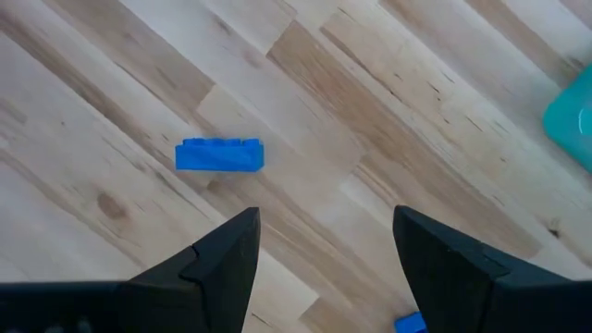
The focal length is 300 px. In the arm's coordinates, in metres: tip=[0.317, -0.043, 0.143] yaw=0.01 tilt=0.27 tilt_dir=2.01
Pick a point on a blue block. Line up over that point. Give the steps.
Blue block: at (218, 155)
Where the gripper would land: (334, 167)
Offset right in the picture: about -0.090 m
Offset up in the picture: about 0.012 m
Picture right, in the arm's axes = (cos(yaw), sin(yaw)) = (cos(0.01), sin(0.01)) = (1.000, 0.010)
Picture up, in the arm's axes = (-sin(yaw), cos(yaw)) = (-0.010, 1.000)
Move = offset right * picture right + offset up * picture up = -0.090 * (1.000, 0.010) + 0.012 * (-0.010, 1.000) = (-0.090, 0.011) m
Target = tip + move = (0.317, -0.043) + (-0.090, 0.011) = (0.227, -0.032) m
Length of the move = sqrt((-0.090)^2 + 0.011^2) = 0.091 m
Lined up already (within 0.02 m)? 0.091 >= 0.02, so no
